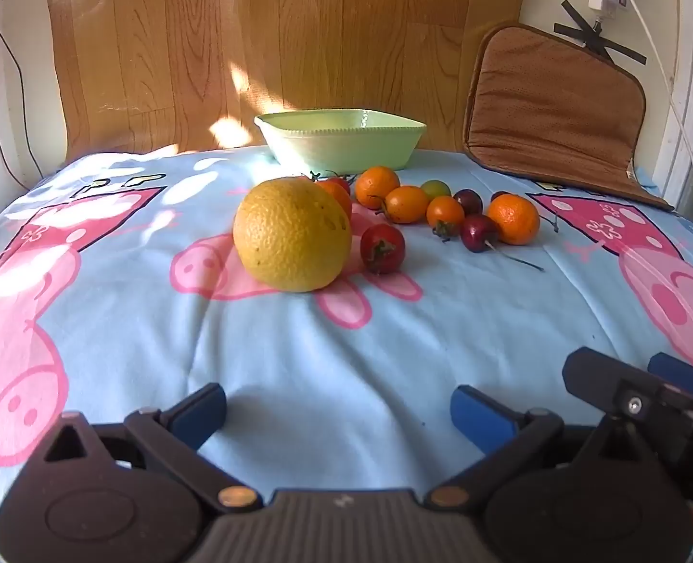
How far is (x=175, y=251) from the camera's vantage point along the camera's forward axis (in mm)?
235

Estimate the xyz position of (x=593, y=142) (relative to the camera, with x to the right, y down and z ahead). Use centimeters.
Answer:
(44.7, -26.2, 50.4)

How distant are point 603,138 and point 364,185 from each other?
1.788 ft

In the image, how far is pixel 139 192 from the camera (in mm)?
346

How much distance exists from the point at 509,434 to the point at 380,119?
0.452m

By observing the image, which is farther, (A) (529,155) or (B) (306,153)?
(A) (529,155)

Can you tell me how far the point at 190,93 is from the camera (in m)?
0.473

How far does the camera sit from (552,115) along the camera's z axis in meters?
0.484

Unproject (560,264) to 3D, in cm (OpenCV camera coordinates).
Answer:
(16.4, -1.5, 24.0)

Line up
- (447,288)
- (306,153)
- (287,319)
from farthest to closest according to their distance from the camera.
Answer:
(306,153)
(447,288)
(287,319)

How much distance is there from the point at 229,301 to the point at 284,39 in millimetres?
430

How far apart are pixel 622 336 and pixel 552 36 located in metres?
0.508

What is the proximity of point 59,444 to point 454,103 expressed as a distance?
1.968 ft

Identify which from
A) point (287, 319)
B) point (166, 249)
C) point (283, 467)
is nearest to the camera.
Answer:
point (283, 467)

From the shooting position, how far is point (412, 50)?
1.472 feet

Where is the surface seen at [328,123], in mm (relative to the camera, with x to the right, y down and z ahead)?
(-25, -226, 479)

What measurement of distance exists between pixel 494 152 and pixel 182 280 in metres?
0.473

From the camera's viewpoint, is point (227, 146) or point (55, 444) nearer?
point (55, 444)

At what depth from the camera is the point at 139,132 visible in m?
0.494

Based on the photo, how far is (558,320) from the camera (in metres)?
0.190

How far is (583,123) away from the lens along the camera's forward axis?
0.486 metres

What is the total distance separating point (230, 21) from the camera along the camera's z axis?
40.4cm

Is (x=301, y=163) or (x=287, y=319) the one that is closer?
(x=287, y=319)
